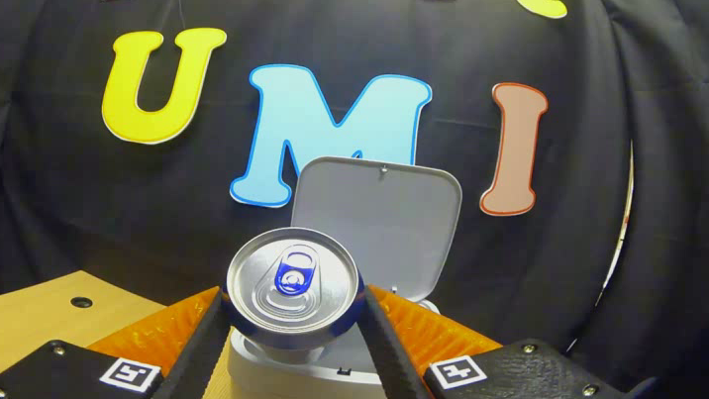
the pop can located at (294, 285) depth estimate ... 138 mm
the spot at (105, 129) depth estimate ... 526 mm
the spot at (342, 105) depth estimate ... 551 mm
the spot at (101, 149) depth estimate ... 533 mm
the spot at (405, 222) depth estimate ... 352 mm
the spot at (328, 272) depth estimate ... 144 mm
